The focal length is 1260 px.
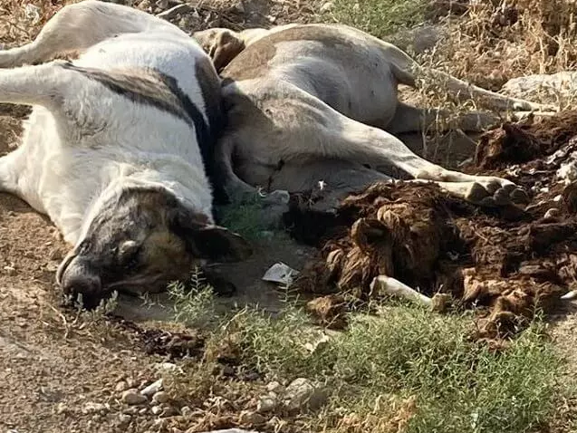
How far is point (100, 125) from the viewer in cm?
549

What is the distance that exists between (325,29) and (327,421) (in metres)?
3.10

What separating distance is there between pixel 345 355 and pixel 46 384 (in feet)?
3.44

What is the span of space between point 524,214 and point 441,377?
1.57 m

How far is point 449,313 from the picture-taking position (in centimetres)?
493

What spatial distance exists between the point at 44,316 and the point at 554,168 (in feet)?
8.67

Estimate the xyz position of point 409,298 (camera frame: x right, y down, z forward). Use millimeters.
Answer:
(480, 325, 5084)

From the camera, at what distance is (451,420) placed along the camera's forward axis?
13.3 ft

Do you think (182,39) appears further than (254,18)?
No

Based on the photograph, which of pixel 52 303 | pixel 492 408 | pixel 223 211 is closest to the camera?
pixel 492 408

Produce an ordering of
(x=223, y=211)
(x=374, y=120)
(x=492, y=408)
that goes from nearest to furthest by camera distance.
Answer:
(x=492, y=408)
(x=223, y=211)
(x=374, y=120)

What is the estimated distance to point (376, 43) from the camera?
6.95m

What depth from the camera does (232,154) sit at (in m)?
6.24

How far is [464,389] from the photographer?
4230 millimetres

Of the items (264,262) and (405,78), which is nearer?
(264,262)

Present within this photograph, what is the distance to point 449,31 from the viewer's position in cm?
779

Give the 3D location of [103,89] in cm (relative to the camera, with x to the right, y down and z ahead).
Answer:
(-82, -57, 558)

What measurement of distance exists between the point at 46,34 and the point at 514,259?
9.53 ft

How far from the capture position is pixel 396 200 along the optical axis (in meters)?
5.63

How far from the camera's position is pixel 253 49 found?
6827 mm

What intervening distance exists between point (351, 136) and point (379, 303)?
126 centimetres

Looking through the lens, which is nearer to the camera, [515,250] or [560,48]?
[515,250]

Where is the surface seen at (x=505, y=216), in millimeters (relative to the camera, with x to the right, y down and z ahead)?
(964, 1, 5720)
